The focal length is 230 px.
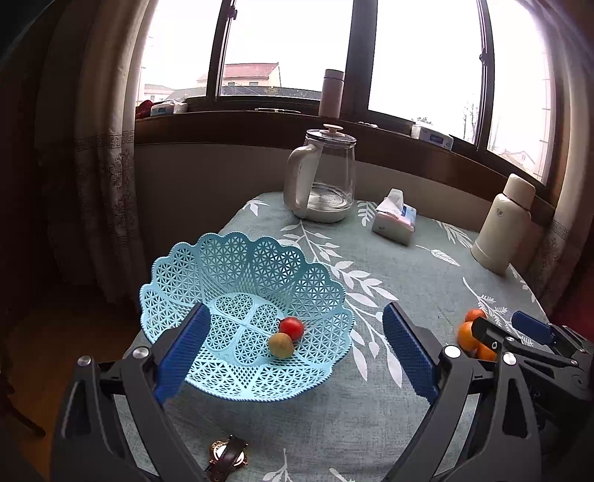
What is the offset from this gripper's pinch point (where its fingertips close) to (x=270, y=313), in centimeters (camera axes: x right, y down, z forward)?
(-2.9, 5.0, 13.3)

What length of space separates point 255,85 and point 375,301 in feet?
2.701

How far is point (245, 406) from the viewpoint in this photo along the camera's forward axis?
0.164m

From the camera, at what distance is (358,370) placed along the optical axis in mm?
213

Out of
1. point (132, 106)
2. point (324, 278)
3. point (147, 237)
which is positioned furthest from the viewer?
point (147, 237)

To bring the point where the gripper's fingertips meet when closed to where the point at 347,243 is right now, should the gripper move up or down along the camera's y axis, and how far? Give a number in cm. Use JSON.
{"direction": "up", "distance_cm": 3.4}

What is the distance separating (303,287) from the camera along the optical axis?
0.286 metres

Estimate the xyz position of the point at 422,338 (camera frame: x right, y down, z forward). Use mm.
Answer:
(53, 40, 79)

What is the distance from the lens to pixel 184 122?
0.645m

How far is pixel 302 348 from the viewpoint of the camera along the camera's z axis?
0.225 meters

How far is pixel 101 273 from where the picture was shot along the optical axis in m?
0.810

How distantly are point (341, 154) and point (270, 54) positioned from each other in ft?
1.900

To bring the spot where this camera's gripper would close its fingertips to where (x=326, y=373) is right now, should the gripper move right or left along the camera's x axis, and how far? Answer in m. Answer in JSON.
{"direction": "right", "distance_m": 0.026}

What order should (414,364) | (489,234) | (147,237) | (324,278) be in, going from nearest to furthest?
(414,364) → (324,278) → (489,234) → (147,237)

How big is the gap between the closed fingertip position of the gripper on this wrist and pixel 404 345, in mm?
67

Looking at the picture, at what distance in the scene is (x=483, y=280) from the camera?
14.40 inches

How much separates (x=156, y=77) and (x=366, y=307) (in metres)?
1.165

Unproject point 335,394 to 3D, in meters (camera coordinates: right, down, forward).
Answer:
(0.040, 0.149, 0.185)

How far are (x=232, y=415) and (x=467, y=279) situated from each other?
467 mm

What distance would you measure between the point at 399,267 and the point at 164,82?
110.2 centimetres

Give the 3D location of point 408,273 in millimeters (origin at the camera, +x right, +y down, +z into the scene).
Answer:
(200, 53, 365)

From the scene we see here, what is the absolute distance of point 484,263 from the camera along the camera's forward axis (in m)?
0.421

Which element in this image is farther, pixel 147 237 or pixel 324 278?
pixel 147 237

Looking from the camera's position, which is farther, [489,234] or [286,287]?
[489,234]

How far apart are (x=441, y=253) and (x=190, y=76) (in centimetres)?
105.6

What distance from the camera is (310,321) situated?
0.254m

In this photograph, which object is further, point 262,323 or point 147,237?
point 147,237
